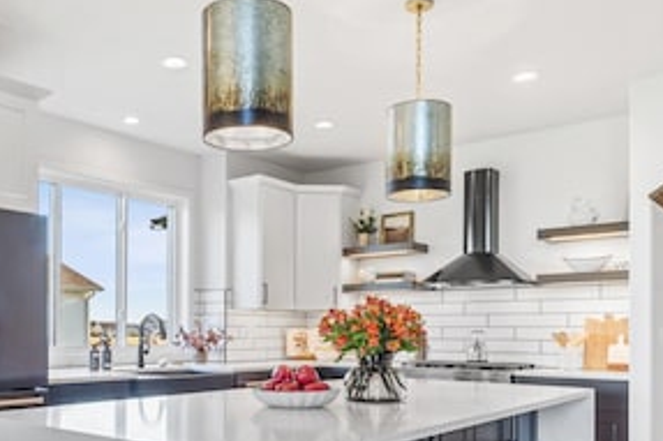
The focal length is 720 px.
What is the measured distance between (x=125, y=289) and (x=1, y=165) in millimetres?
1883

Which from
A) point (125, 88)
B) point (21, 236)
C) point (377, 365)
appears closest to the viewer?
point (377, 365)

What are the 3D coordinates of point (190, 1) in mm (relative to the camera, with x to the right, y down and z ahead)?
(-630, -945, 3282)

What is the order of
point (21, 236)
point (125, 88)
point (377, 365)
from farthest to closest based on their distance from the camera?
point (125, 88)
point (21, 236)
point (377, 365)

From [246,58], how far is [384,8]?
58.9 inches

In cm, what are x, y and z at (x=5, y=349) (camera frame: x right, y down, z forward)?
(-155, 61, 324)

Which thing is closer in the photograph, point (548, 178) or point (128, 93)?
point (128, 93)

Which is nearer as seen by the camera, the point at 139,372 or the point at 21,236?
the point at 21,236

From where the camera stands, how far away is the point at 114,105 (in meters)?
4.59

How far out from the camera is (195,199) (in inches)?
228

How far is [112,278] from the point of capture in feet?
16.8

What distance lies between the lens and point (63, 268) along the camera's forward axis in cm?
478

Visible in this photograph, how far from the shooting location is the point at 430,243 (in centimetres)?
604

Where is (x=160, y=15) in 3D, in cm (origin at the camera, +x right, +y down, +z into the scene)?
(-79, -93, 340)

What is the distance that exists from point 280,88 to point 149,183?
3.46m

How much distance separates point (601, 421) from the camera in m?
4.47

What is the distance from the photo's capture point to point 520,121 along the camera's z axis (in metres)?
5.33

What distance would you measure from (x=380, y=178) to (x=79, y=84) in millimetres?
2914

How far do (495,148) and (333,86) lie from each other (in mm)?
1800

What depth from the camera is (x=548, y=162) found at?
554 cm

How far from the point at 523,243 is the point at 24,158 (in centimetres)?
362

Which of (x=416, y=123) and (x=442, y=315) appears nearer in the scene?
(x=416, y=123)

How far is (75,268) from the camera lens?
4.85 m
